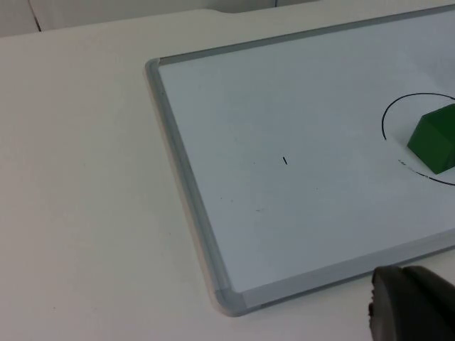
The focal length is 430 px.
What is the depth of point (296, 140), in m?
0.53
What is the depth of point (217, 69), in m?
0.61
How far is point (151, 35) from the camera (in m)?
0.68
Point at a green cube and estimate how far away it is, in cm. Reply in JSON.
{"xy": [435, 138], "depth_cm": 47.6}
